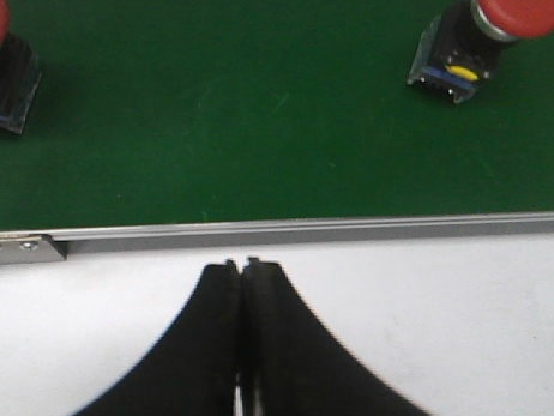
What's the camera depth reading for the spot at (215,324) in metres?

Close to 0.094 m.

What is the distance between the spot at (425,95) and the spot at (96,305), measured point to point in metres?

0.206 m or so.

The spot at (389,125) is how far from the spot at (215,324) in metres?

Just about 0.221 m.

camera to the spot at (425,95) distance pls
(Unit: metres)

It's roughly 0.305 m from the lens.

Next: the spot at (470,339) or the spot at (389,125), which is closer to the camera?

The closer one is the spot at (389,125).

